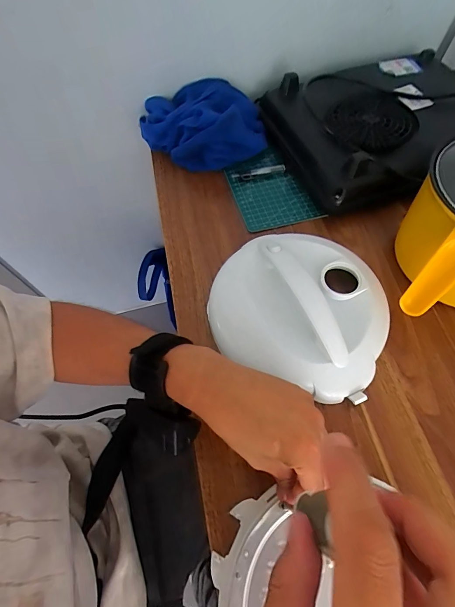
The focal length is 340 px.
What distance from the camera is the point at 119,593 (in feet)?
1.174

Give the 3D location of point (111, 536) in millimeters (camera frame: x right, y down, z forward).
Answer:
(-132, 265, 385)

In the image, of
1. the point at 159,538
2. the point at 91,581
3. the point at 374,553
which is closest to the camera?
the point at 374,553

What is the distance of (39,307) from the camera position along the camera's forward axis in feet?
1.082

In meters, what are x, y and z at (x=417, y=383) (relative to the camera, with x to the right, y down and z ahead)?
(0.202, 0.085, 0.361)

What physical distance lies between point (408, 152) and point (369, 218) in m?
0.104

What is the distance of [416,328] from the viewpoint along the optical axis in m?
0.387

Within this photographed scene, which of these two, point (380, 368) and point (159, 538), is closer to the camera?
point (380, 368)

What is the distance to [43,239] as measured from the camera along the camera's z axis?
97.4cm

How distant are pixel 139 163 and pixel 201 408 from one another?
625 mm

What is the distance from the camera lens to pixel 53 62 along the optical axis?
0.432 metres

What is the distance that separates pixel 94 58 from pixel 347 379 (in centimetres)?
48.9

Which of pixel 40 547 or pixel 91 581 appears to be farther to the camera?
pixel 91 581

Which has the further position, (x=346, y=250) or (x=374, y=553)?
(x=346, y=250)

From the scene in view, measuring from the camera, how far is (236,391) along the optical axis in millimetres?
254

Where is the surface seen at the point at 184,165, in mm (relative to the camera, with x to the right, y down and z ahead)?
(-68, -218, 535)

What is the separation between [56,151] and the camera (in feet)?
2.368

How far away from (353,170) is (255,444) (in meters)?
0.367

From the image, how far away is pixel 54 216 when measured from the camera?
901 millimetres

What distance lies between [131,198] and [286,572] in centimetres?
82.6

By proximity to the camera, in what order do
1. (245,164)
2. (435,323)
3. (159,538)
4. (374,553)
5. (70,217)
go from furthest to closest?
(70,217) → (245,164) → (159,538) → (435,323) → (374,553)

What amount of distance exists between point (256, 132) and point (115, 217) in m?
0.485

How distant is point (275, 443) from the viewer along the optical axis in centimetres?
24.7
